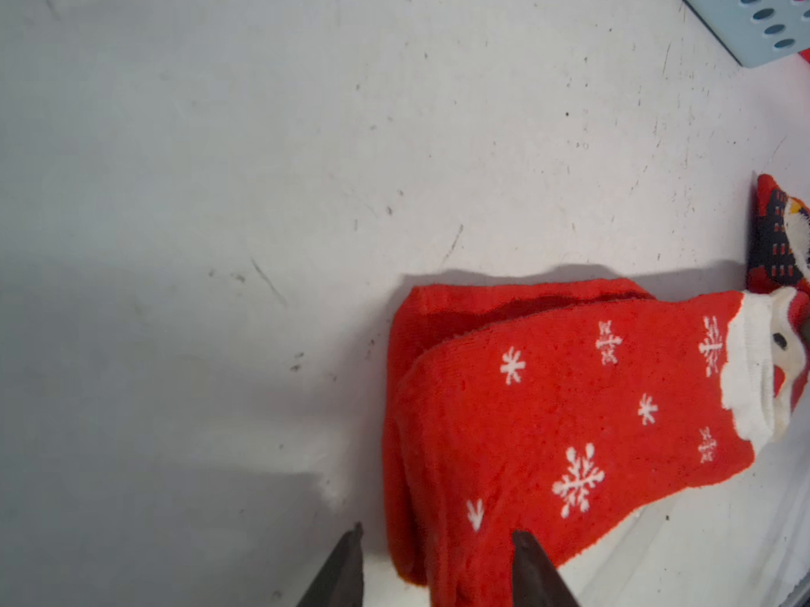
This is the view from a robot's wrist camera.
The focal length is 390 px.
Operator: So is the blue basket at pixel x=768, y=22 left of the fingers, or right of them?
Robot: right
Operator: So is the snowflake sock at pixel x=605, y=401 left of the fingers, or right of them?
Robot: right
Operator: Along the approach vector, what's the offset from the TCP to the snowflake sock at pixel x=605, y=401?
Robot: Still 4.7 cm.
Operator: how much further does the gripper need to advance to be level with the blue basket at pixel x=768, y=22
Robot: About 17.7 cm along the axis.
